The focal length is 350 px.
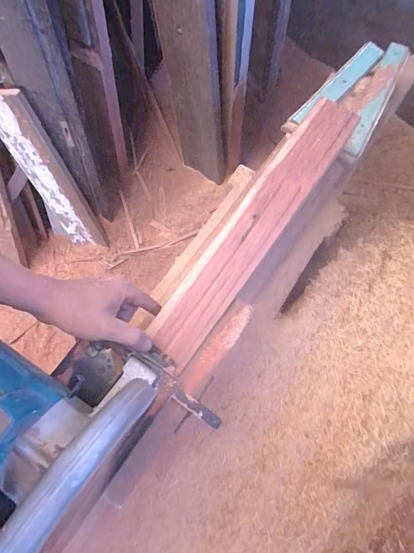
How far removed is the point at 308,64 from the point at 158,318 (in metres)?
1.183

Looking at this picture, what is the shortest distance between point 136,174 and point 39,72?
550 millimetres

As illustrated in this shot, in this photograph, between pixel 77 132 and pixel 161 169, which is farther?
pixel 161 169

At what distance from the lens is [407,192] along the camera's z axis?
54.41 inches

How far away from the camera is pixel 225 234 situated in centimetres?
46.3

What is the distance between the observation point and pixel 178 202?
1.291 m

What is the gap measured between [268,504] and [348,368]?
0.263m

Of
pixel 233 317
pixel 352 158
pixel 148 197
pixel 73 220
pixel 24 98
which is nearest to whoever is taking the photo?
pixel 233 317

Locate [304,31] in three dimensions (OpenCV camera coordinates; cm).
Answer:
(32.4, -81.3, 115.6)

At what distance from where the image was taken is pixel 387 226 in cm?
86.4

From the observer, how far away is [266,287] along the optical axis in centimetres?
59.3

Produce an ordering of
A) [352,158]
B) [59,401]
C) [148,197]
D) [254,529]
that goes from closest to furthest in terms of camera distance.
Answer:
[59,401], [254,529], [352,158], [148,197]

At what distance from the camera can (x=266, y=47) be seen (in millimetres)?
1083

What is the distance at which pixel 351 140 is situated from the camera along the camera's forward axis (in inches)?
24.49

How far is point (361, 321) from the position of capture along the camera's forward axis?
2.080 feet

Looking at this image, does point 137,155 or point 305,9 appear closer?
point 305,9

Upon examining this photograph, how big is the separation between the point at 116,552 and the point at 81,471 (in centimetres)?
32.8

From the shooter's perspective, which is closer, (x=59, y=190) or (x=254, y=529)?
(x=254, y=529)

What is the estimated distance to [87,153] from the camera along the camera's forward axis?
0.983 m

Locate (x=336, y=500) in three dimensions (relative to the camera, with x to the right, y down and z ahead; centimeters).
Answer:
(20.2, 34.9, 54.2)

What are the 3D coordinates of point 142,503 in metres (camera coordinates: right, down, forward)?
(-0.095, 0.331, 0.508)

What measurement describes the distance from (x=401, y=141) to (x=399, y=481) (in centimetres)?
117.8

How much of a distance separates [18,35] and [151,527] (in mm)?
960
